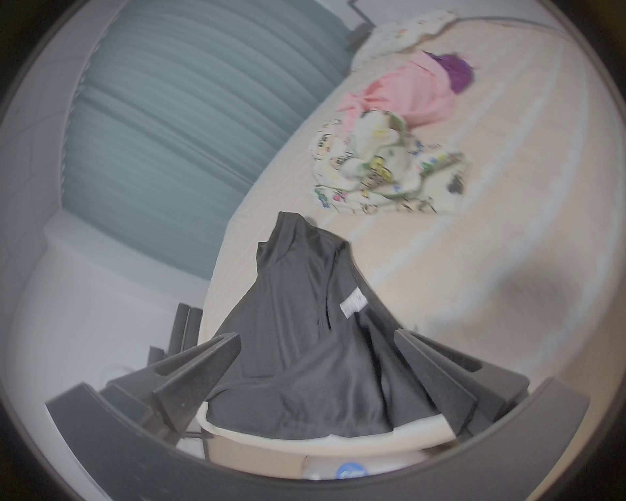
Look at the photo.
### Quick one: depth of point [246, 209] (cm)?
97.3 cm

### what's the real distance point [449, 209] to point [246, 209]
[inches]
39.8 in

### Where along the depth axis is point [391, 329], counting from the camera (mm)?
142 mm

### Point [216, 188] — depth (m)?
1.505 m

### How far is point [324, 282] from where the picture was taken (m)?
0.232 m

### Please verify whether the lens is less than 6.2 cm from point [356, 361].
no

